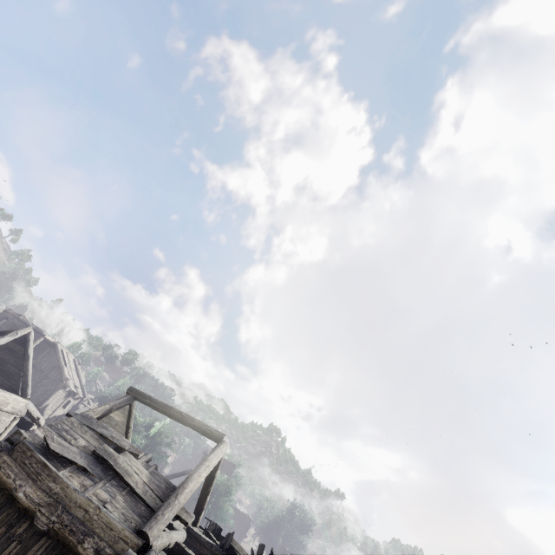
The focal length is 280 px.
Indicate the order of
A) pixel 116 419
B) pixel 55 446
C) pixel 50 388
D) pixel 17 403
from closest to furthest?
pixel 55 446
pixel 116 419
pixel 17 403
pixel 50 388

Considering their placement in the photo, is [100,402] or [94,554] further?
[100,402]

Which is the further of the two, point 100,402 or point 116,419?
point 100,402

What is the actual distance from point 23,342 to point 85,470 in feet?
52.5

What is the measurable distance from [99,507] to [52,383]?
106 feet

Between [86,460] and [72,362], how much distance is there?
36375 mm

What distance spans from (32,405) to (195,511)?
11.9 meters

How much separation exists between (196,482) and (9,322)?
37347mm

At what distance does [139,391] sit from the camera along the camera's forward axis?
41.9 feet

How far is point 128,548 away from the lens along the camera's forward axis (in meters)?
6.32

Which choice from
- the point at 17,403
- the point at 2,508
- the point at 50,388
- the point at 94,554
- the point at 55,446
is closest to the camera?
the point at 94,554

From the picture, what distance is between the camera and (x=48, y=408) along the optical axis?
3039cm

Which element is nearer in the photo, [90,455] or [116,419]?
[90,455]

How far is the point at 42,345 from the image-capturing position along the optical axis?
110ft

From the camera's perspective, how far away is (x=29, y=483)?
689 cm

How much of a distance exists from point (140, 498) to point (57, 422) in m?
3.76

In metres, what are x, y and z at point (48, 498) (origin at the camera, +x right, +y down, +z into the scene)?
(-5.59, 5.37, 6.76)

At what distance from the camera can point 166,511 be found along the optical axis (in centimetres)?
732

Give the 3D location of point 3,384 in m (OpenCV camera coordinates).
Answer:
(-16.40, 6.40, 16.58)

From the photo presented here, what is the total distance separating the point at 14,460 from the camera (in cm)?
721

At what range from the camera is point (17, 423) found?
17203 mm

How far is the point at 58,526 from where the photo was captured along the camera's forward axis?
639 cm

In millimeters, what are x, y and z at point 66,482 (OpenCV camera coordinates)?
(-5341, 5188, 7020)
